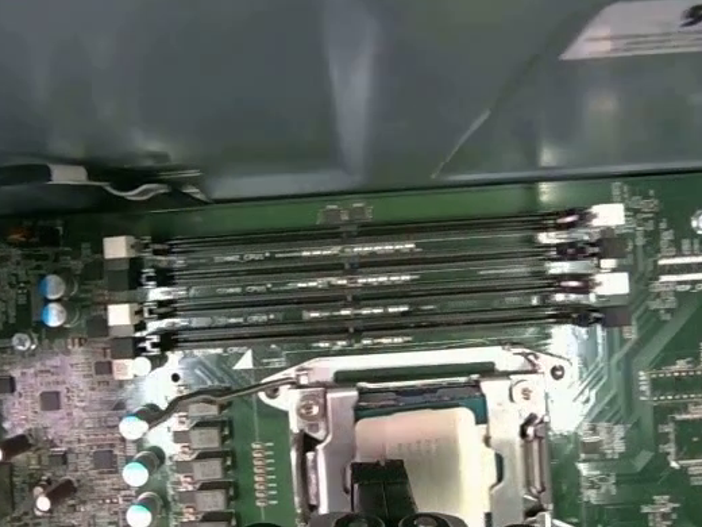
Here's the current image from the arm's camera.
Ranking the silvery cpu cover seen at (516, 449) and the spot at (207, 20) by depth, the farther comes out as the silvery cpu cover seen at (516, 449).
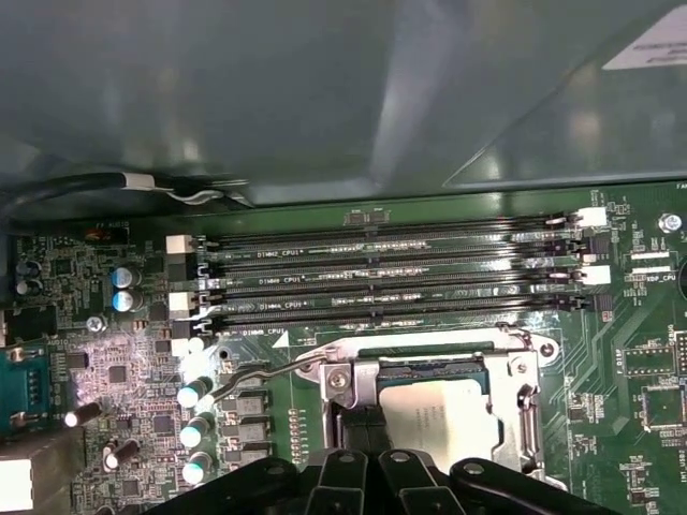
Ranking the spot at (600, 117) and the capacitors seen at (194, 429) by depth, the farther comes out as the capacitors seen at (194, 429).
